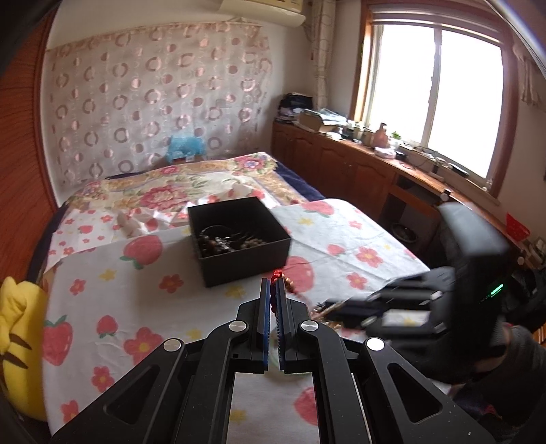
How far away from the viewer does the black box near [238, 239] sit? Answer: approximately 13.7 inches
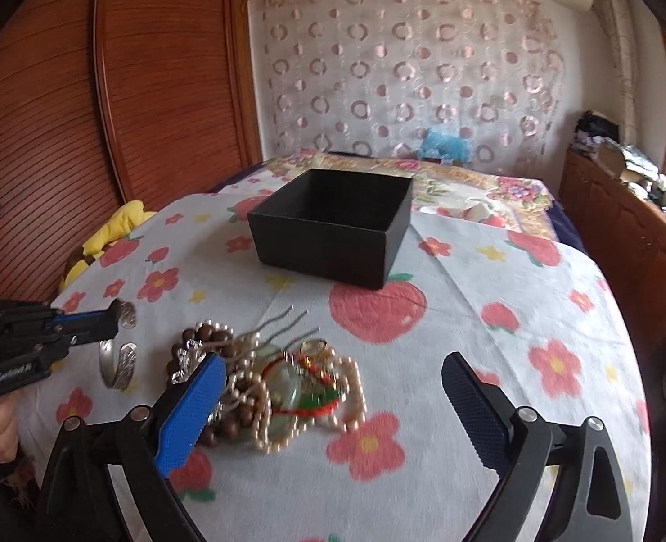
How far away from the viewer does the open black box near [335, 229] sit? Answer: approximately 8.2 inches
